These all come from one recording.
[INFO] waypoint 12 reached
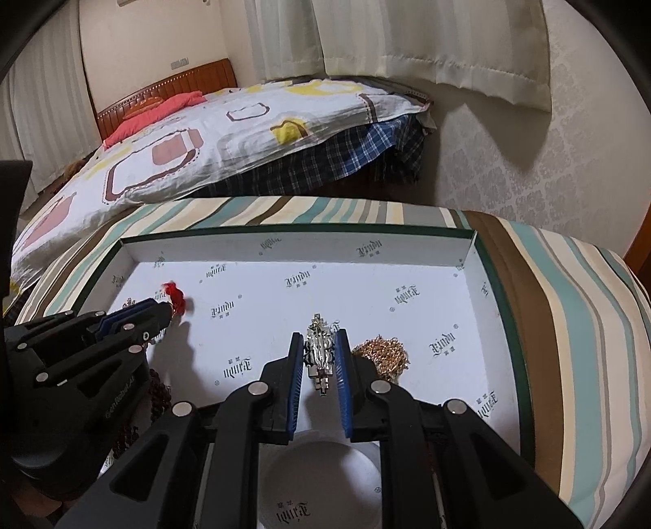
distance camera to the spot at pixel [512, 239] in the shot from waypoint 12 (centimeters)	20
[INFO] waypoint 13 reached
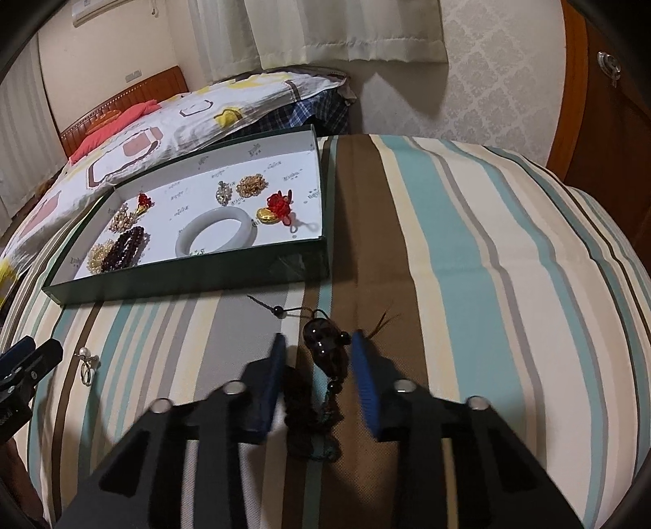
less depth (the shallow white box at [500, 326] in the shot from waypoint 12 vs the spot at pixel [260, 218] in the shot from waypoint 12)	shallow white box at [500, 326] in the shot from waypoint 12
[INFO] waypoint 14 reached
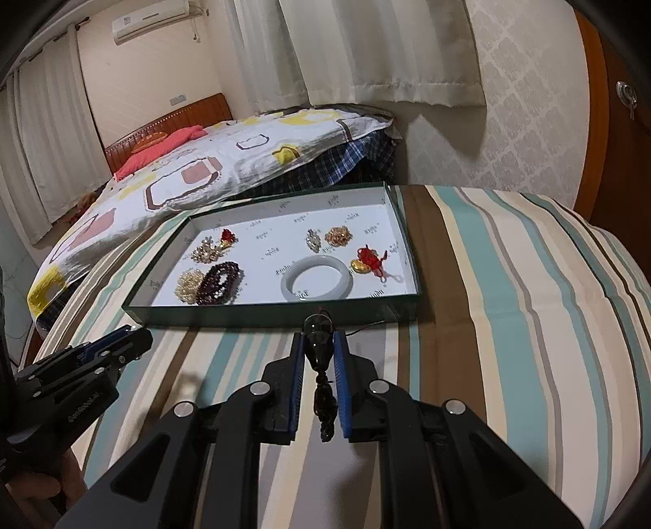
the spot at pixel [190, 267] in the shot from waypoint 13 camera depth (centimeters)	14
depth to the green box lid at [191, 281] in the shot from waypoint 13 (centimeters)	15
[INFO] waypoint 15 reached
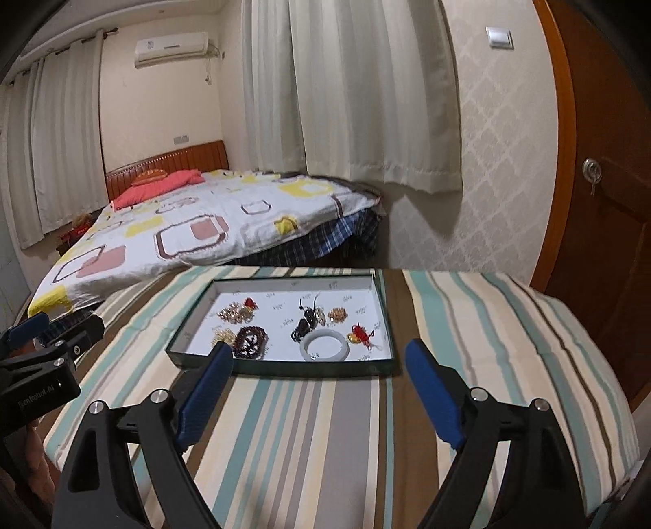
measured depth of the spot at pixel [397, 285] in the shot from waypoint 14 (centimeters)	23
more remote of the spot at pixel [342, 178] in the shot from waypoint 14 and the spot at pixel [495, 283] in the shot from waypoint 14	spot at pixel [342, 178] in the shot from waypoint 14
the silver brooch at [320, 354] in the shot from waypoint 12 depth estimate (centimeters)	11
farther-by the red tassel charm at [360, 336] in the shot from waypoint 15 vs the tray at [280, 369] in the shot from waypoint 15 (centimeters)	6
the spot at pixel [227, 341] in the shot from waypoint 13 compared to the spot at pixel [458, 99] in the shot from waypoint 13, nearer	spot at pixel [227, 341] in the shot from waypoint 13
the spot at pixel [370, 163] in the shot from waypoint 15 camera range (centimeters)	93
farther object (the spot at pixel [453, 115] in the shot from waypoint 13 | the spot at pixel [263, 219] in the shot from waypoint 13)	spot at pixel [453, 115] in the shot from waypoint 13
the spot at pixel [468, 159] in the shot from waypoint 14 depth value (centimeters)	65
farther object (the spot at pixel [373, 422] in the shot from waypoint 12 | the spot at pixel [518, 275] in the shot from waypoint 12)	spot at pixel [518, 275] in the shot from waypoint 12
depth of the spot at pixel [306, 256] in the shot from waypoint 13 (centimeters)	14
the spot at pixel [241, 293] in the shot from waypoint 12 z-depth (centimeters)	18
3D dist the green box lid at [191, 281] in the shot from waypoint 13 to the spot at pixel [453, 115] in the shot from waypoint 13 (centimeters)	78
